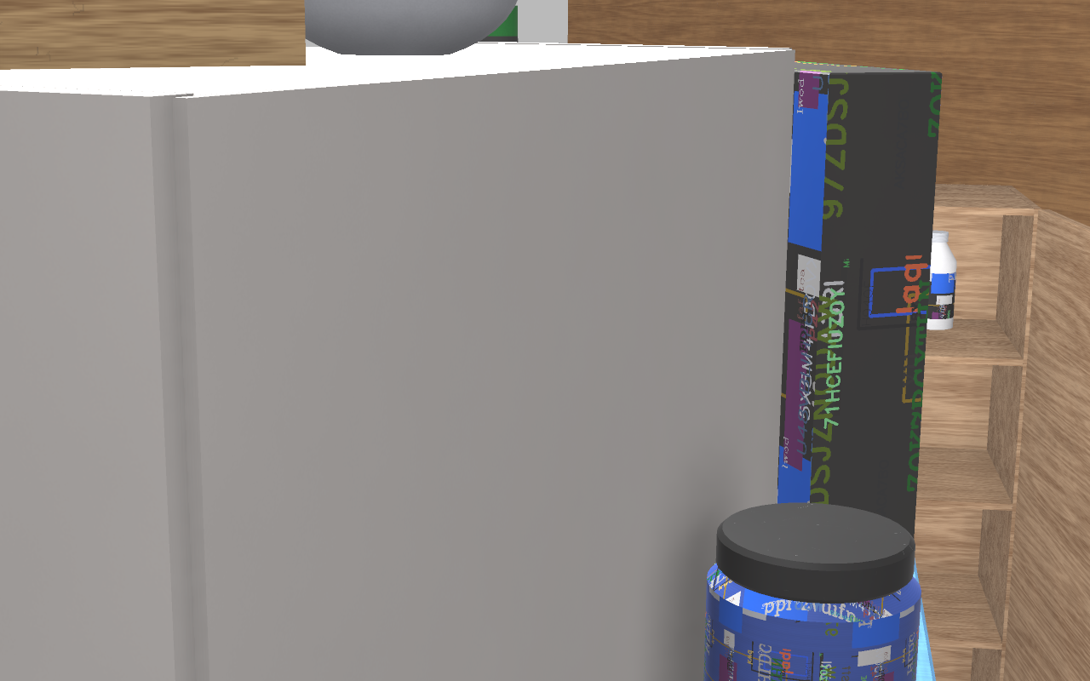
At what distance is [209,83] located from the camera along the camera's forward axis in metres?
0.354

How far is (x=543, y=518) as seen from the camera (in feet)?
1.553

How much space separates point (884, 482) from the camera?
725 millimetres

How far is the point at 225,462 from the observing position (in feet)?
1.064

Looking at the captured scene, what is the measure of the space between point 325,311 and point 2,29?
133 mm

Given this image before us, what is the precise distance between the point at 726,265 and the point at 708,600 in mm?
128

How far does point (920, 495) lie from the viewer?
6.830 feet

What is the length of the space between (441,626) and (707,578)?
7.75 inches

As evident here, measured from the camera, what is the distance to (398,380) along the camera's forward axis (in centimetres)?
38.6

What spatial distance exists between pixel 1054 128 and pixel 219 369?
4.506 m

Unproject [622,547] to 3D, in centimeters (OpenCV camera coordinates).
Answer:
(2.6, 7.1, 53.5)

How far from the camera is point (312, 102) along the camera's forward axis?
0.340 meters

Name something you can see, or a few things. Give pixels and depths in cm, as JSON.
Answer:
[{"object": "bowl", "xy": [402, 25], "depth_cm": 52.5}]

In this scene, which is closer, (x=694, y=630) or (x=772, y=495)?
(x=694, y=630)

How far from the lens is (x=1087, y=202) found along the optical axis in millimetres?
4457

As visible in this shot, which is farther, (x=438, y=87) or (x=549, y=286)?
(x=549, y=286)

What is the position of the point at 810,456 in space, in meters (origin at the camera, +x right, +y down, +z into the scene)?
(0.120, 0.052, 0.709)
